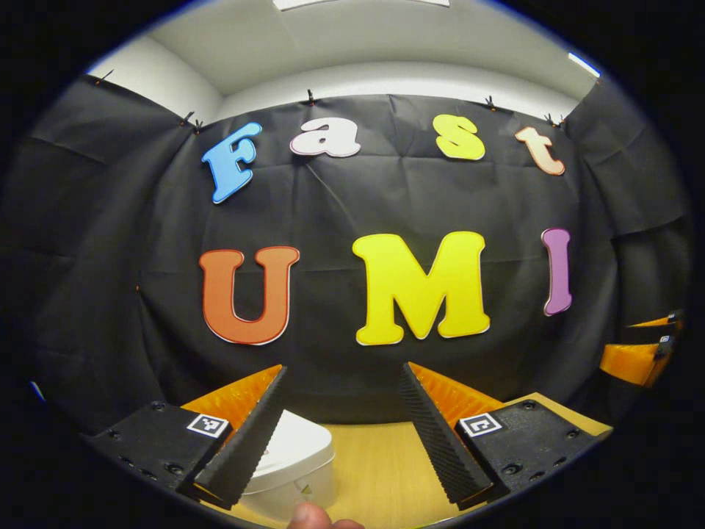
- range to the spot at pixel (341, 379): 0.511m
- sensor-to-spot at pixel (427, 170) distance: 0.615m
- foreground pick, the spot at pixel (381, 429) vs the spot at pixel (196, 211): the spot at pixel (381, 429)
